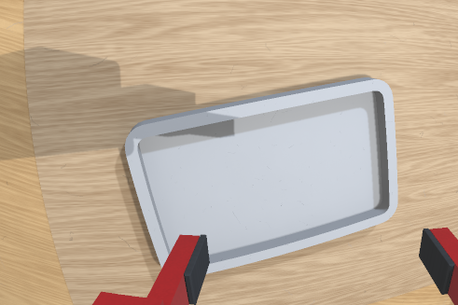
hand lateral shift for the tray seen at (269, 171) - Left by 2.1 centimeters.
measured fingertip distance to pixel (374, 246) - 18.1 centimeters.
the tray seen at (269, 171) depth (from camera) - 23.2 centimeters.
